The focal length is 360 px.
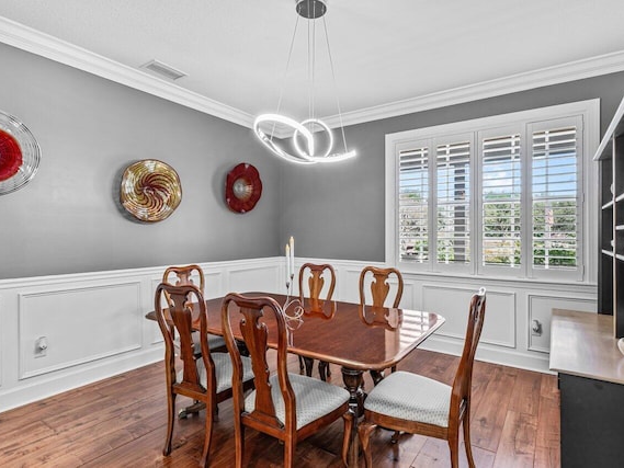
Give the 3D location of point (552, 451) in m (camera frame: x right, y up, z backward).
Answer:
(1.41, -1.27, -2.10)

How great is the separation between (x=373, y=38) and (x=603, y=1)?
1.46m

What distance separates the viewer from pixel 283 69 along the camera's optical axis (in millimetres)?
3269

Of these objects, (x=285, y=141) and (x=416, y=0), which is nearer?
(x=416, y=0)

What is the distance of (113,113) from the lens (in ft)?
11.0

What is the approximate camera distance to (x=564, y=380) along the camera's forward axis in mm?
1739

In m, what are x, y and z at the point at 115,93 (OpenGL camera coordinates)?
(-1.78, 1.27, -3.35)

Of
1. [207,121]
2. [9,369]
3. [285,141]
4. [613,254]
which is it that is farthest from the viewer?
[285,141]

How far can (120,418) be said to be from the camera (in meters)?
2.56

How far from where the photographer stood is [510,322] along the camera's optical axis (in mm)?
3470

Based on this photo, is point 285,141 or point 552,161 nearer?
point 552,161

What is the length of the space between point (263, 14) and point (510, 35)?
5.93 ft

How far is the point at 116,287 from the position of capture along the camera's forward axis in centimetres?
332

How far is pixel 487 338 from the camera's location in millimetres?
3580

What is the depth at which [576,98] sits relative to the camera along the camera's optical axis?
3164mm

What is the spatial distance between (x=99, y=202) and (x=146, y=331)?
1290 millimetres

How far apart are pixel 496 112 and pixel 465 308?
1991 millimetres

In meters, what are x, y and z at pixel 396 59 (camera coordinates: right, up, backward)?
(0.72, 1.48, -3.07)

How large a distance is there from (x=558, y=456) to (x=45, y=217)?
12.7 feet

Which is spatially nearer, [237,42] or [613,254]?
[613,254]

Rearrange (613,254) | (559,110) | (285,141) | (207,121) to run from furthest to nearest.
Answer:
(285,141) → (207,121) → (559,110) → (613,254)

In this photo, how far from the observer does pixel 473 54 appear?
2951 mm

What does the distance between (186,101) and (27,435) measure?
10.3 ft
